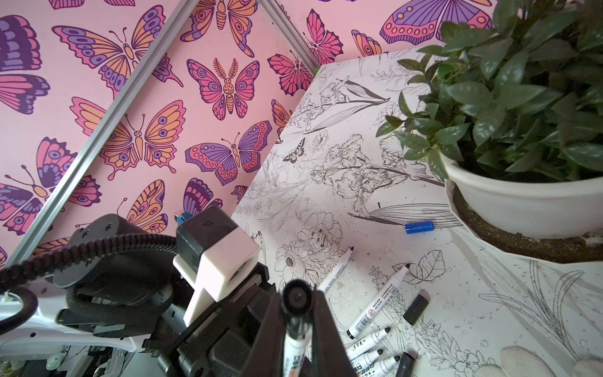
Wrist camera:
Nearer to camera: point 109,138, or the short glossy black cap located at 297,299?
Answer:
the short glossy black cap located at 297,299
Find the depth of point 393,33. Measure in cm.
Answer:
around 49.0cm
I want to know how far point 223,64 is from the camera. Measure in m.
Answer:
around 0.633m
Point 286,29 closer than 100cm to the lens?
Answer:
yes
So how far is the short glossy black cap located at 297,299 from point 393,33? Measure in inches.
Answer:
around 23.3in
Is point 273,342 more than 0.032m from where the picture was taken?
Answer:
yes
